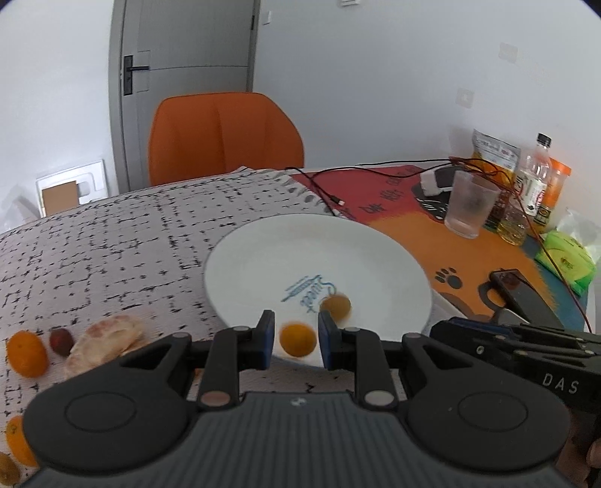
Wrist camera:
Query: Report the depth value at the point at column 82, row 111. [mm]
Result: 1037 mm.
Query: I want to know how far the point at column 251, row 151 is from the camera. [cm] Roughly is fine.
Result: 80 cm.
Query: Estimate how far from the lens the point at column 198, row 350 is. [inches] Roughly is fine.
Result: 3 in.
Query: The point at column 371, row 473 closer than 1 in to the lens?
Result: No.
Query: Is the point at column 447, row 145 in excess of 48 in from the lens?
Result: No.
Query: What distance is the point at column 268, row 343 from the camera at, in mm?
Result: 102 mm.
